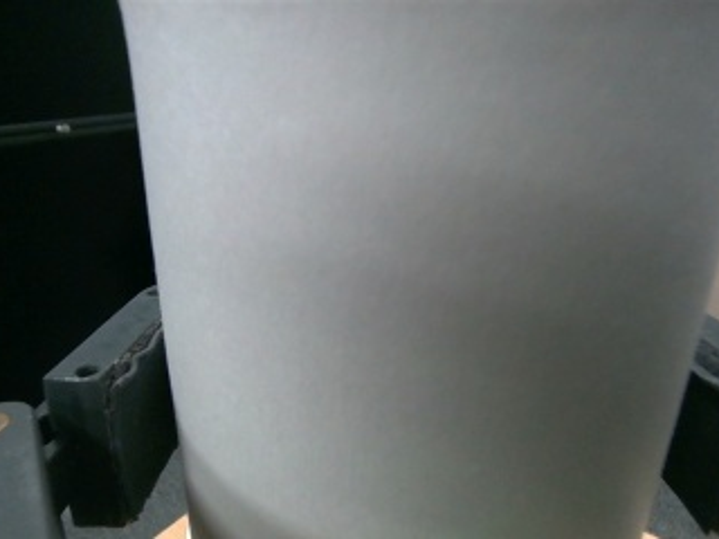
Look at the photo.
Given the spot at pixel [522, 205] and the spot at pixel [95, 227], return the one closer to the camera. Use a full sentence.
Of the two, the spot at pixel [522, 205] and the spot at pixel [95, 227], the one nearest the camera is the spot at pixel [522, 205].
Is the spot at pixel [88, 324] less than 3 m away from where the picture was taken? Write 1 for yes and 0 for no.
1
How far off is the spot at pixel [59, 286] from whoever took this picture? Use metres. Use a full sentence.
From where the picture was taken, the spot at pixel [59, 286] is about 1.154 m away.
